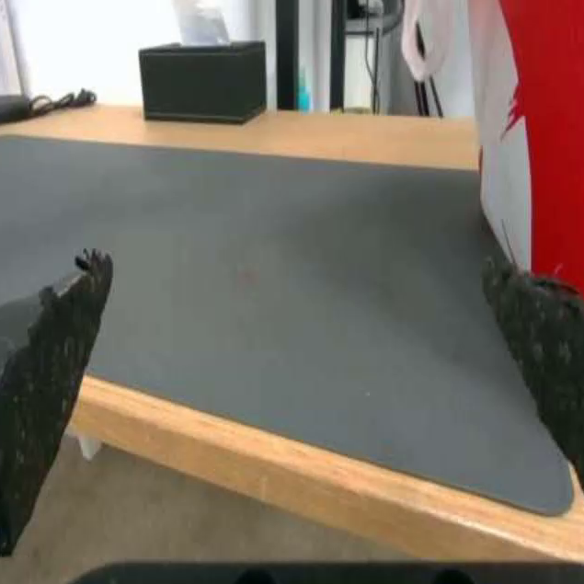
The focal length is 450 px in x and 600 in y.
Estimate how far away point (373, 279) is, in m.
0.363
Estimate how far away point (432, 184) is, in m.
0.507
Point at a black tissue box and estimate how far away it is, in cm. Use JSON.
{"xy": [209, 83], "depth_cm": 76.9}
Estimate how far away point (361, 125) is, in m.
0.741
